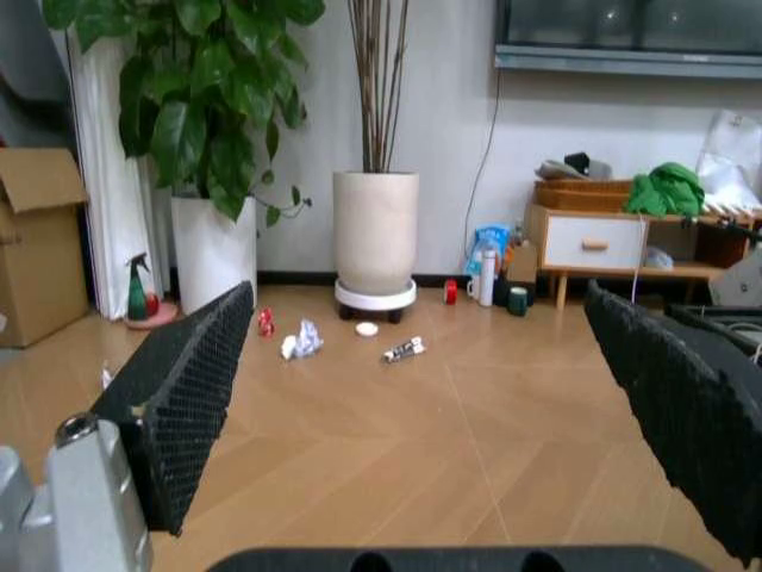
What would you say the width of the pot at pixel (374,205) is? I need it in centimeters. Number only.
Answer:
36.2
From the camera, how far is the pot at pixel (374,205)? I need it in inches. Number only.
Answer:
63.6
